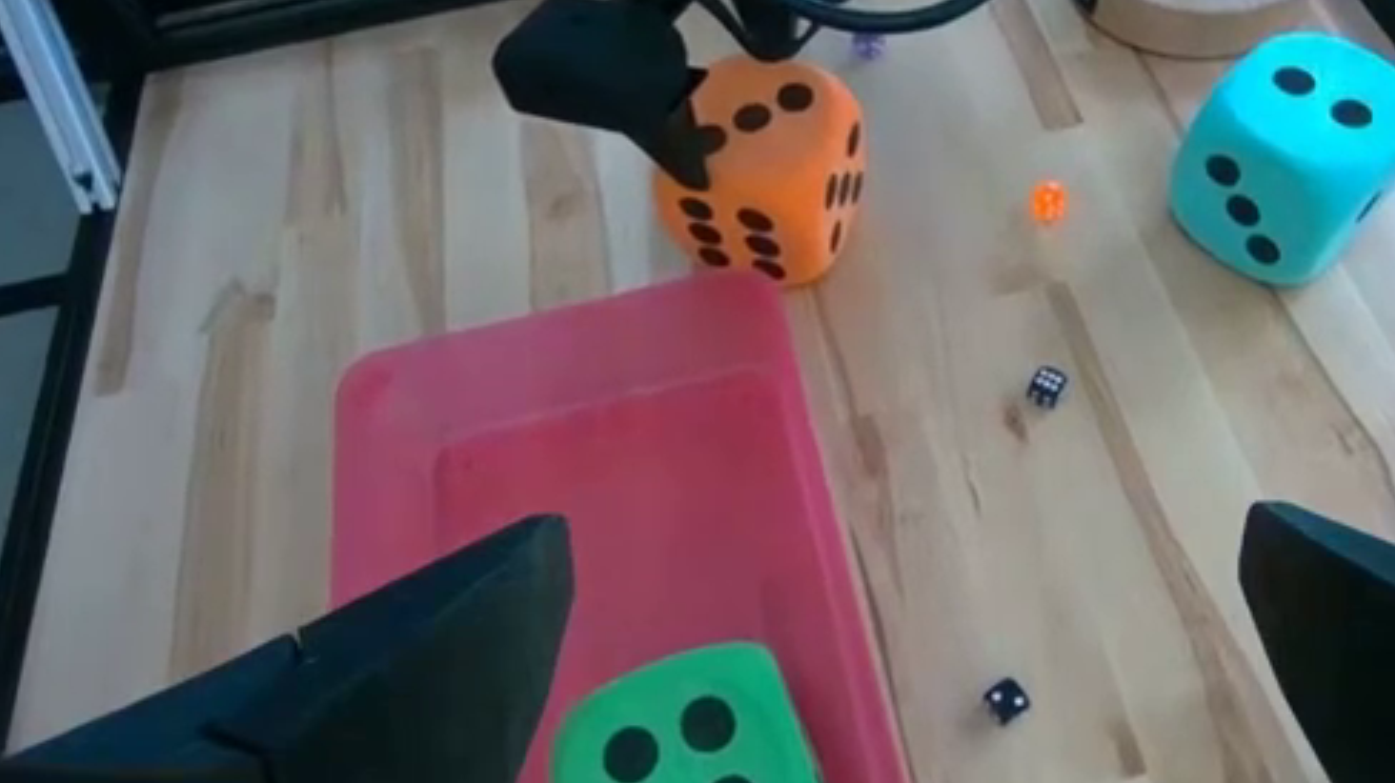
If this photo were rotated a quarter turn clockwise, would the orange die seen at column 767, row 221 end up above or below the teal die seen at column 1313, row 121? Above
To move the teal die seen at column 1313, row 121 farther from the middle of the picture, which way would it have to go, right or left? Right
